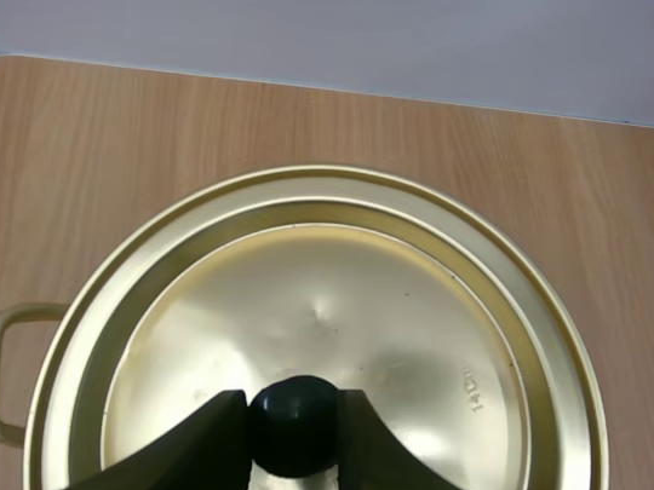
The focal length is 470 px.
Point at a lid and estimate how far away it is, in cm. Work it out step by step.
Position in the image: (349, 277)
Opposite edges: (67, 316), (597, 392)
Apparent size = sqrt((597 - 67)^2 + (392 - 316)^2) = 535 px
Actual size: about 15.6 cm
Distance = focal length * actual size / apparent size = 470 * 15.6 / 535 = 13.7 cm
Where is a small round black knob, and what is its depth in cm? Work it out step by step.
Position in the image: (292, 414)
Opposite edges: (290, 477), (293, 378)
Apparent size = sqrt((293 - 290)^2 + (477 - 378)^2) = 99 px
Actual size: about 2.5 cm
Distance = focal length * actual size / apparent size = 470 * 2.5 / 99 = 11.9 cm
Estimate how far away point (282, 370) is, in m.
0.149
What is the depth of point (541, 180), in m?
0.336
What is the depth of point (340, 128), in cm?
31.6
